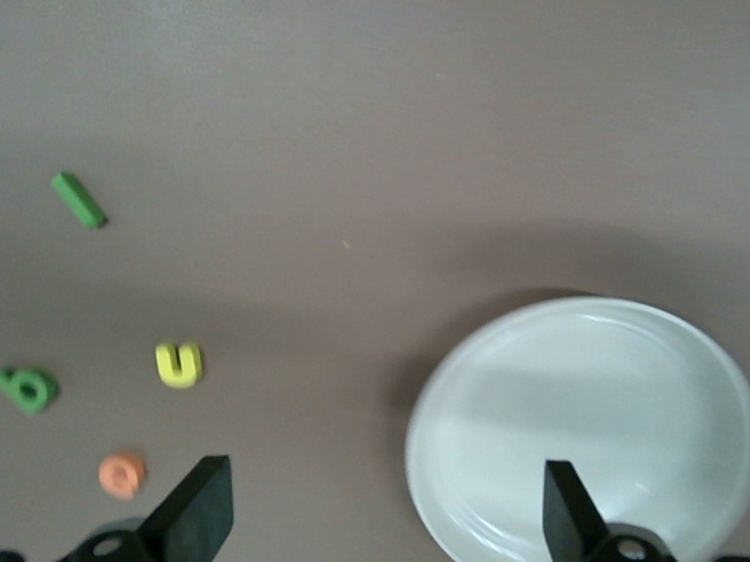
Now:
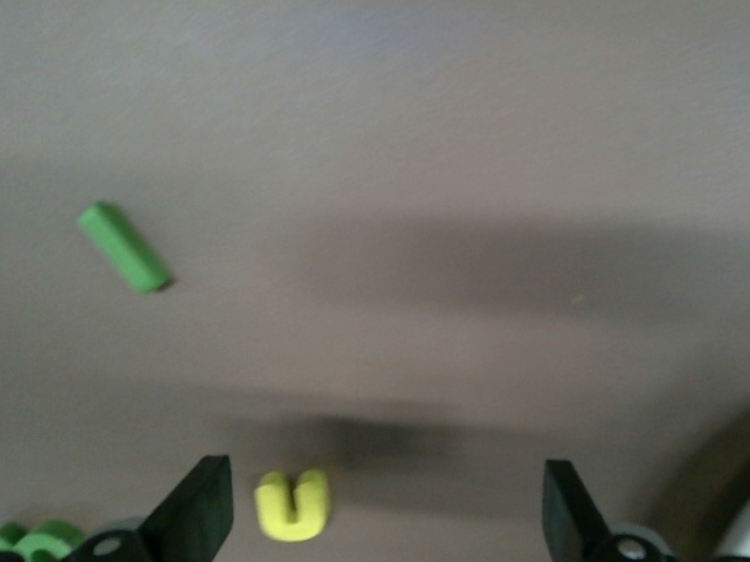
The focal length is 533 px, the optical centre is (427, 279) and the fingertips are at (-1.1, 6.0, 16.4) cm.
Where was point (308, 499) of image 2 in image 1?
[186, 359]
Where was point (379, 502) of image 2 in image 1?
[232, 366]
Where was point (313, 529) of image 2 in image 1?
[190, 382]
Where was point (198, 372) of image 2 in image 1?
[122, 277]
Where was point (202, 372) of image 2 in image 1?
[124, 277]
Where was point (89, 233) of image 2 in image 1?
[57, 190]
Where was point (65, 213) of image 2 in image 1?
[42, 176]
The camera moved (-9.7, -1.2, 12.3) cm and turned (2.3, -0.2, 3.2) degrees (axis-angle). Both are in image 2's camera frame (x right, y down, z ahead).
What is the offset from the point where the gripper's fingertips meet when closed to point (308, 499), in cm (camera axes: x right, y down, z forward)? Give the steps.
In image 1: (186, 359)
Lens distortion: small
Without the rotation = (186, 359) rotated by (-2.3, 0.2, -3.2) degrees = (192, 394)
Disparity in x = 192 - 308 = -116 px
Pixels from centre = 192 - 427 = -235 px
Depth = (focal length · move right - pixels from centre · move ahead) / disparity = (533 · (-9.7) - (-235) · 12.3) / (-116) = (-5170.1 - (-2890.5)) / (-116) = -2279.6 / (-116) = 19.7 cm
Right of the camera = (x - centre x) · depth / focal length = (308 - 427) · 19.7 / 533 = -4.4 cm
Down from the camera = (y - centre y) · depth / focal length = (499 - 279) · 19.7 / 533 = 8.1 cm
From the fingertips = (right, down, depth) - fingertips = (-4.4, 8.1, 19.7) - (-1.1, 6.0, 16.4) = (-3.3, 2.1, 3.3) cm
Between the fingers? no
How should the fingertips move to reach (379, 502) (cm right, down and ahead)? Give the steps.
In image 1: (232, 366)
Lens distortion: small
Without the rotation = (232, 366) rotated by (-2.3, 0.2, -3.2) degrees = (238, 399)
Disparity in x = 238 - 379 = -141 px
Pixels from centre = 238 - 427 = -189 px
Depth = (focal length · move right - pixels from centre · move ahead) / disparity = (533 · (-9.7) - (-189) · 12.3) / (-141) = (-5170.1 - (-2324.7)) / (-141) = -2845.4 / (-141) = 20.2 cm
Right of the camera = (x - centre x) · depth / focal length = (379 - 427) · 20.2 / 533 = -1.8 cm
Down from the camera = (y - centre y) · depth / focal length = (502 - 279) · 20.2 / 533 = 8.5 cm
From the fingertips = (right, down, depth) - fingertips = (-1.8, 8.5, 20.2) - (-1.1, 6.0, 16.4) = (-0.7, 2.5, 3.8) cm
Between the fingers? no
